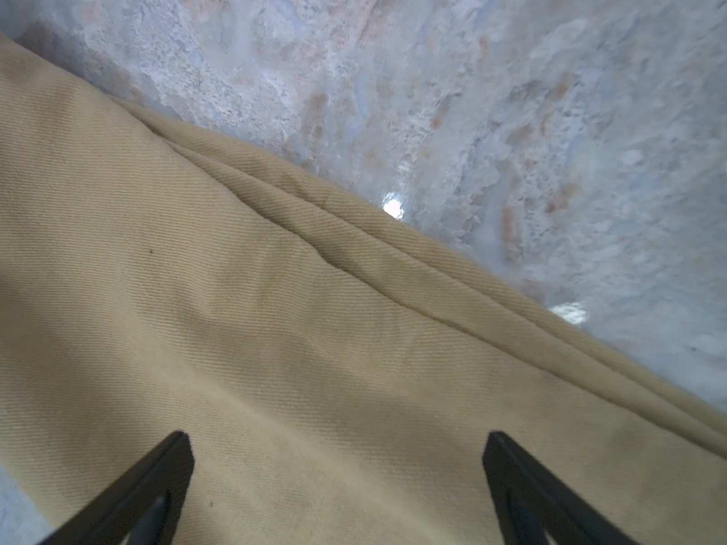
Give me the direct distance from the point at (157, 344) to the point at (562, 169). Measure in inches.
approximately 7.1 inches
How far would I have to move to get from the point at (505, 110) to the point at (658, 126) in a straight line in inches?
approximately 1.8 inches
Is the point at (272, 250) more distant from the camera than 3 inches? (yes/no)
yes
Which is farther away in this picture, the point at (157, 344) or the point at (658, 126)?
the point at (157, 344)
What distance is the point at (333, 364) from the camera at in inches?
approximately 5.1 inches
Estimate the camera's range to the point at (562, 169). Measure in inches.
approximately 4.4 inches
